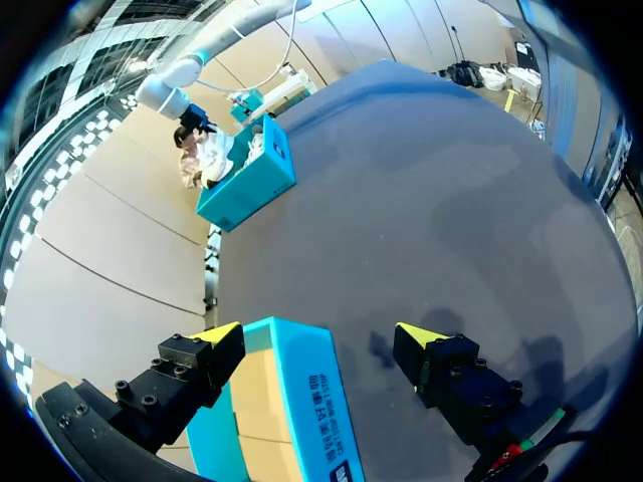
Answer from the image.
(1) How far from the camera would you say the surface at [469, 125] is, in feet? Return JSON.
Solution: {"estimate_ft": 1.2}
(2) What is the depth value of the surface at [217, 237], in feet? Return JSON.
Solution: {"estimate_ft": 7.5}
(3) Estimate, in the real 3D scene, the distance from the surface at [184, 122] to the surface at [469, 125]. Give it in feet. Return JSON.
Solution: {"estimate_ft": 2.8}
(4) What distance separates the surface at [440, 267] from the surface at [208, 311], in feet? Return JSON.
Solution: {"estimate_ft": 6.6}
(5) Range to the surface at [175, 212], in feet? Return JSON.
Solution: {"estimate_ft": 6.3}
(6) Please compare the surface at [184, 122] and the surface at [208, 311] and say which is nearer to the camera. Return JSON.
Solution: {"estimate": "surface at [184, 122]"}
(7) Based on this photo, what's the distance between the surface at [175, 212] and the surface at [217, 237], in feet? Return JSON.
Solution: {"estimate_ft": 2.0}
(8) which of the surface at [148, 186] and the surface at [440, 267] does the camera see from farther away
Return JSON.
Solution: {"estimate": "surface at [148, 186]"}
